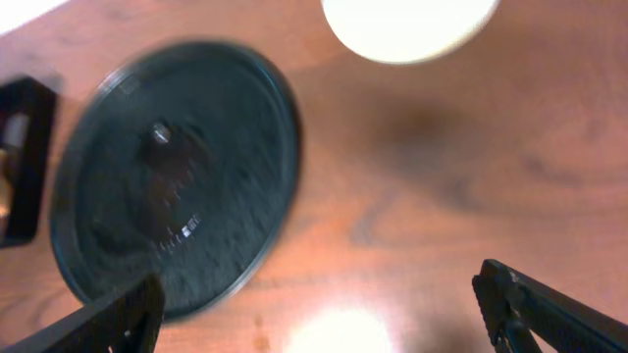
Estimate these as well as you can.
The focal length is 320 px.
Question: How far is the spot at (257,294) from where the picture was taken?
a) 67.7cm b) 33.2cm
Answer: b

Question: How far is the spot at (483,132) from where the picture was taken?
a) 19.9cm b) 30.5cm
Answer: b

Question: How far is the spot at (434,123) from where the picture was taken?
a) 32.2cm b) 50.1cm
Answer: a

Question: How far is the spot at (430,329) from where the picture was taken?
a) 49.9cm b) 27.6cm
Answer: b

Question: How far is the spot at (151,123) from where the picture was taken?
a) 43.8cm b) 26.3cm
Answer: a

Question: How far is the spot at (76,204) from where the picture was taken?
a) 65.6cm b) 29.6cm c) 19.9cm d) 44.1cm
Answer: d

